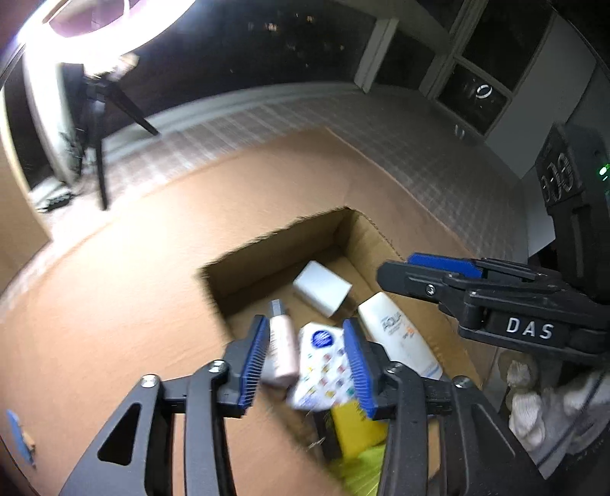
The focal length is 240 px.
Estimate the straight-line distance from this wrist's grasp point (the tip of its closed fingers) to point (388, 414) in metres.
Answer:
0.076

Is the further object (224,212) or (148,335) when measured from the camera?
(224,212)

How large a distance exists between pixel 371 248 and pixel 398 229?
10.8cm

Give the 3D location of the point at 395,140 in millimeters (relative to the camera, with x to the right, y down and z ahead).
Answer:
(227, -291, 493)

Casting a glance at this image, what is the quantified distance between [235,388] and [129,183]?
1.164ft

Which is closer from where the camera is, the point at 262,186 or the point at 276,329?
the point at 276,329

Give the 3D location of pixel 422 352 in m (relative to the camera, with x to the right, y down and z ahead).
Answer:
(0.117, 0.091, 0.195)

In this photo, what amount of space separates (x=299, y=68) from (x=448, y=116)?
910 millimetres

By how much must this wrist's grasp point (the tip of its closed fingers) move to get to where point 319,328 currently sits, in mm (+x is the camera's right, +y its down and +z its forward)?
(14, 24, 62)

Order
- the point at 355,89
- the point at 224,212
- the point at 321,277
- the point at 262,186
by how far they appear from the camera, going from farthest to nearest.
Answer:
1. the point at 355,89
2. the point at 262,186
3. the point at 224,212
4. the point at 321,277

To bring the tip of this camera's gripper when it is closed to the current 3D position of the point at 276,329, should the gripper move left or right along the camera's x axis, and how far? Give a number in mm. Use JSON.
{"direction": "left", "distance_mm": 21}

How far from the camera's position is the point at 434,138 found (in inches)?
23.42

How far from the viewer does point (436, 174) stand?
0.453m

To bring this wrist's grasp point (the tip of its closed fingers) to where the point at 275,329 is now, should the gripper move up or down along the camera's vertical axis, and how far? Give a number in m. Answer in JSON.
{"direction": "down", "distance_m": 0.024}

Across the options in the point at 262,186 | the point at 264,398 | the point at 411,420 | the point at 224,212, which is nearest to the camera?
the point at 411,420

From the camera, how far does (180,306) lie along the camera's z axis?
0.680 feet

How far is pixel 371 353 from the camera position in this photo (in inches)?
3.43

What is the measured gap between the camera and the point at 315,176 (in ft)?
1.134

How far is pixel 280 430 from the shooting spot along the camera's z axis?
0.552 ft

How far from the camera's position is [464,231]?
371 millimetres

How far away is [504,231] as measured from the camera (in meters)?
0.426

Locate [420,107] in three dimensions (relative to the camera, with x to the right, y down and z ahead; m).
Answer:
(0.518, -0.665, 0.782)

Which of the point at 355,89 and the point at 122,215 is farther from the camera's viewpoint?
the point at 355,89

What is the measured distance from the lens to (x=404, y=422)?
49mm

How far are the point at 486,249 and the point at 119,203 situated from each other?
2.105ft

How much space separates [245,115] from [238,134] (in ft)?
0.289

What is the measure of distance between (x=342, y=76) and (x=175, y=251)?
0.777 meters
